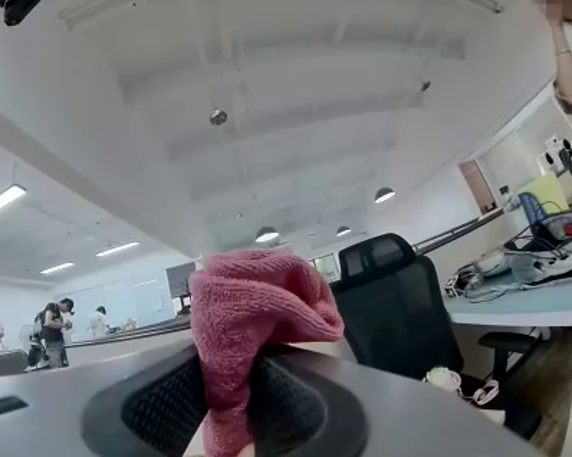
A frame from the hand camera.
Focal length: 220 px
Guess how far the spot at [109, 184] is from the lens. Reply in plain English.
The distance between the lens and the spot at [109, 184] is 144.5 cm.
What's the range from the camera to the cloth at [243, 306]? Reply in plain English.
The cloth at [243, 306] lies at roughly 7.8 cm from the camera.
How far is the spot at [229, 408] from where the picture was taken? Reply in plain English.
Looking through the camera, the spot at [229, 408] is about 7.9 cm away.
What's the range from the camera to the spot at [196, 301]? Reply in plain English.
The range from the camera to the spot at [196, 301] is 7.9 cm.
Which is closer to where the photo was taken from, the spot at [348, 257] or the spot at [329, 259]? Reply in plain English.
Between the spot at [348, 257] and the spot at [329, 259], the one closer to the camera is the spot at [348, 257].
The cloth at [243, 306] is how far from the spot at [348, 257]? Reply in plain English.
Measured in 3D, the distance from the spot at [348, 257] to the cloth at [243, 306] is 87.6 cm.
Estimate the distance from the camera to the spot at [342, 65]. Reply in plain English.
The spot at [342, 65] is at a depth of 268.9 cm.
